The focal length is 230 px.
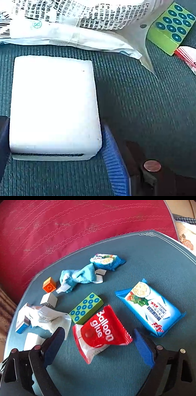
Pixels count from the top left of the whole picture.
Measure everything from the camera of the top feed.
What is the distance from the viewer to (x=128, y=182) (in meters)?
0.080

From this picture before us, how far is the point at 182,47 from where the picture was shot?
6.98 inches

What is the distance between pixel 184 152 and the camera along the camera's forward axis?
5.86 inches

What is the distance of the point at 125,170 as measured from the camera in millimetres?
85

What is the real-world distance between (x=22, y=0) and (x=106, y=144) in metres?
0.093

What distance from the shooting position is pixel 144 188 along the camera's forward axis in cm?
8.0

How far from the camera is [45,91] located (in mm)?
110

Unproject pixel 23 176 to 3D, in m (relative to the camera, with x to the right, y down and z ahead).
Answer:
(-0.038, 0.044, 0.116)

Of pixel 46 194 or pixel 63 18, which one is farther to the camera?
pixel 63 18

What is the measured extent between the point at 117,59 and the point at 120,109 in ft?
0.137

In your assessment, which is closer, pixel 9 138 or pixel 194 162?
pixel 9 138

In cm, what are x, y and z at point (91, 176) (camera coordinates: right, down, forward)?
(-0.2, 4.4, 12.6)

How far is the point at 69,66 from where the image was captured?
12.0 centimetres

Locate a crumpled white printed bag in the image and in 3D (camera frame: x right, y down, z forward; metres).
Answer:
(71,15), at (-0.016, -0.050, 0.135)

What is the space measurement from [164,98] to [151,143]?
0.125 feet

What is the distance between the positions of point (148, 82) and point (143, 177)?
0.323ft

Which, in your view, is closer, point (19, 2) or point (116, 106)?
point (19, 2)

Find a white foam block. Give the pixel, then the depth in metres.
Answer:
(54, 104), 0.108 metres

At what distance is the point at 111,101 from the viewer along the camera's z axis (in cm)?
15.5
